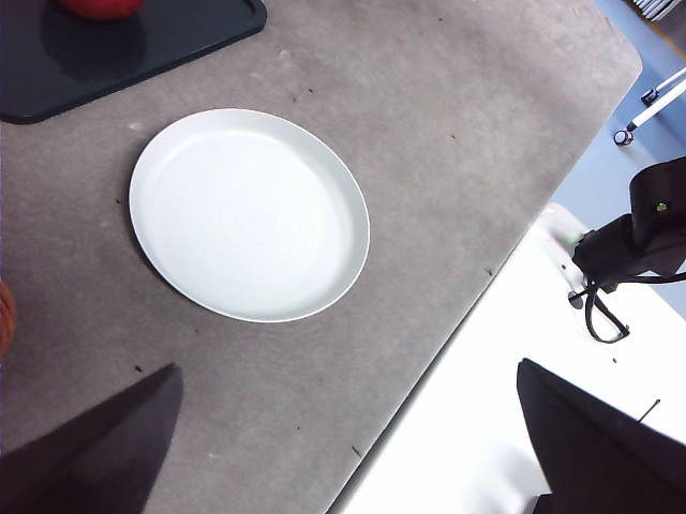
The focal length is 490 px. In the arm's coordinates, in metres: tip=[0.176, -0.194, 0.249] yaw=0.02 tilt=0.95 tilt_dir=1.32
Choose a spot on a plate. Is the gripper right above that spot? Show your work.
Plate: at (250, 214)
Going straight down, the gripper lands at: (224, 481)
Error right in the picture ~ -0.007 m (as if seen from straight overhead; perspective puts the point's pixel right of the landing spot)
Error up in the picture ~ 0.193 m
Picture right, in the arm's axes = (cos(yaw), sin(yaw)) = (cos(0.02), sin(0.02)) = (1.000, 0.020)
Picture up, in the arm's axes = (-sin(yaw), cos(yaw)) = (-0.020, 1.000)
Move = error right * picture right + error up * picture up = -0.007 * (1.000, 0.020) + 0.193 * (-0.020, 1.000) = (-0.011, 0.193) m
Goal = tip + move = (0.176, -0.194) + (-0.011, 0.193) = (0.165, -0.001) m
Distance to move = sqrt((-0.011)**2 + 0.193**2) = 0.193 m
Lined up (within 0.02 m)? 0.193 >= 0.02, so no
